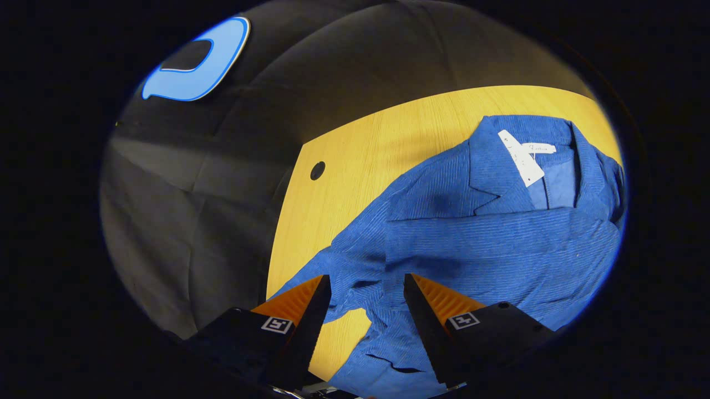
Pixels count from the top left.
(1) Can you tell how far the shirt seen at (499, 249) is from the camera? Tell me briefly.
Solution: 13.1 centimeters from the camera.
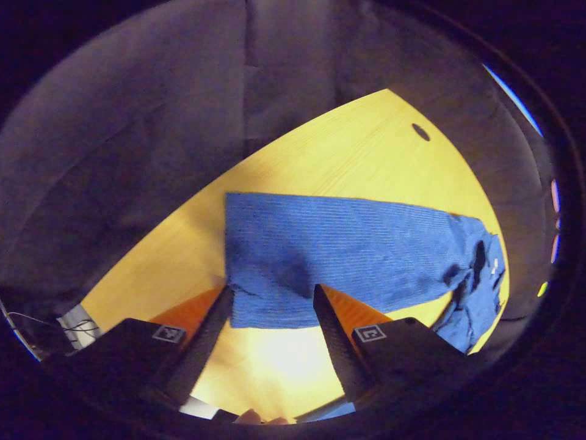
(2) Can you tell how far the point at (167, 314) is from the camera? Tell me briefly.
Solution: 8.7 centimeters from the camera.
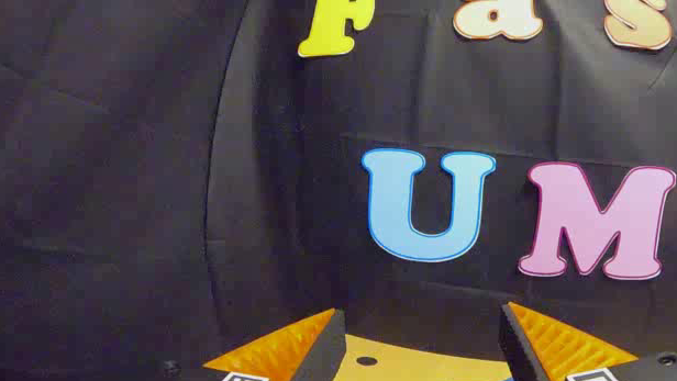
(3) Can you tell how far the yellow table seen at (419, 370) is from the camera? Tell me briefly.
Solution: 75.9 centimeters from the camera.
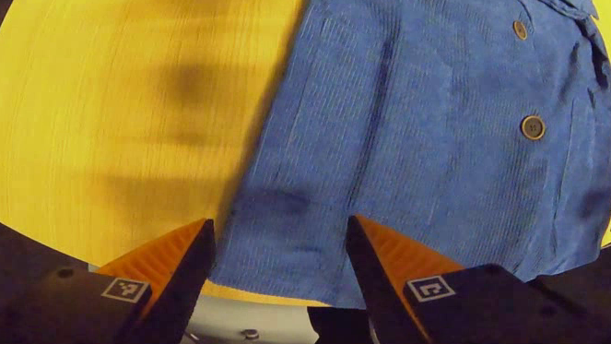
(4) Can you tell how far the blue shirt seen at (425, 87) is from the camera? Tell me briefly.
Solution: 20.0 centimeters from the camera.
